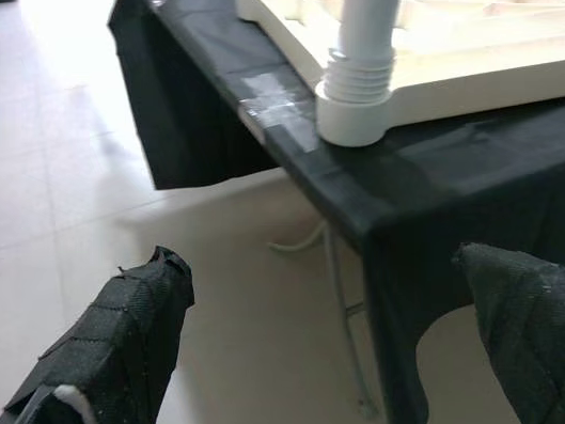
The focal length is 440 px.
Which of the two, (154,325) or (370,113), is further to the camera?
(370,113)

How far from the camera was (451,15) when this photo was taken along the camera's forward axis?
0.51m

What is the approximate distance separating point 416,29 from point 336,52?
25.5 centimetres

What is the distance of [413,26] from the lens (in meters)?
0.51

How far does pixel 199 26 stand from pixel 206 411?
2.366 feet

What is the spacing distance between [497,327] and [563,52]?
0.40m

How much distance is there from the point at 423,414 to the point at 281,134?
0.796 feet

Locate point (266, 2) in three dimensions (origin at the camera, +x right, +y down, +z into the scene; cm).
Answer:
(-1.9, -25.6, 54.2)

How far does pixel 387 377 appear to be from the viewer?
0.30 meters

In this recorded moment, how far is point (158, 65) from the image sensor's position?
3.093 feet

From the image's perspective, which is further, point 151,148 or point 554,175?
point 151,148

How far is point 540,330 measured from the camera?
7.2 centimetres

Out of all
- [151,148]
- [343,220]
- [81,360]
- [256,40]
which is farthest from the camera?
[151,148]

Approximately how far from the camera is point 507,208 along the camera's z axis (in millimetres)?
300

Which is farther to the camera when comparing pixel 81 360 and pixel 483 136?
pixel 483 136

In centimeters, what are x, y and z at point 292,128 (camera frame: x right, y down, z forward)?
(0.9, -7.1, 37.5)

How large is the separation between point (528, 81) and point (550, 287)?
0.35 m

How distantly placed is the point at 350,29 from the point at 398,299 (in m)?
0.18

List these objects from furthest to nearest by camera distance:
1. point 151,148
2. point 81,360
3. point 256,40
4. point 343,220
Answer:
point 151,148 → point 256,40 → point 343,220 → point 81,360

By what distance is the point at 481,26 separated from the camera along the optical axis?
45.0 cm

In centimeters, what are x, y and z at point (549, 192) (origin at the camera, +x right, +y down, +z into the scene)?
(19.2, -1.4, 30.8)

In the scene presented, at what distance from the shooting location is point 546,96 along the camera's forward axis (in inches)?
14.66

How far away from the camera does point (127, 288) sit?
3.18 inches
